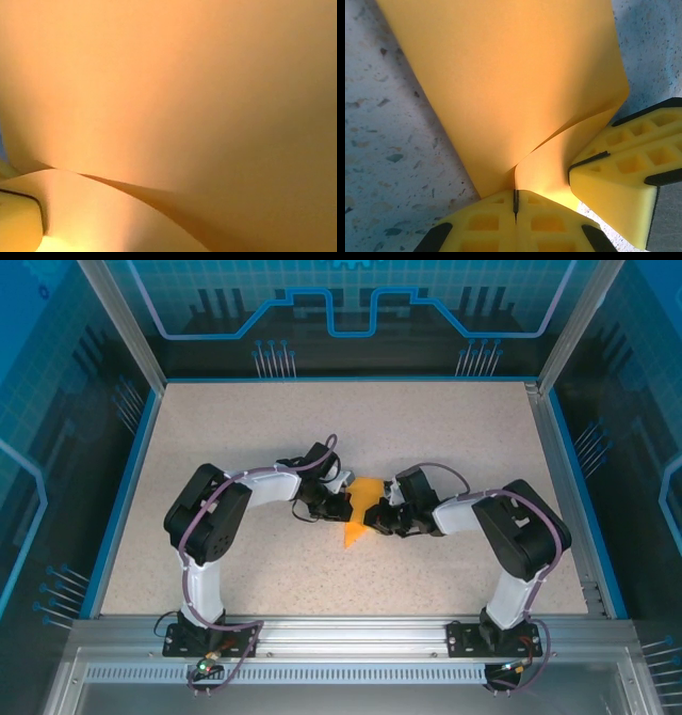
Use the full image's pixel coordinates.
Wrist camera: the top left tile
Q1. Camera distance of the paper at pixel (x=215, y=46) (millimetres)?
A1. I'd estimate 65 mm.

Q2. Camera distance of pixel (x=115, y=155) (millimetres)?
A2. I'd estimate 86 mm.

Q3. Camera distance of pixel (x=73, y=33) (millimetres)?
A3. I'd estimate 85 mm.

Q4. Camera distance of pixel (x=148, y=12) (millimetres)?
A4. I'd estimate 72 mm.

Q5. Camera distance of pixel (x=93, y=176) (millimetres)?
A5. I'd estimate 93 mm.

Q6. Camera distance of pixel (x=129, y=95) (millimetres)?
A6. I'd estimate 80 mm.

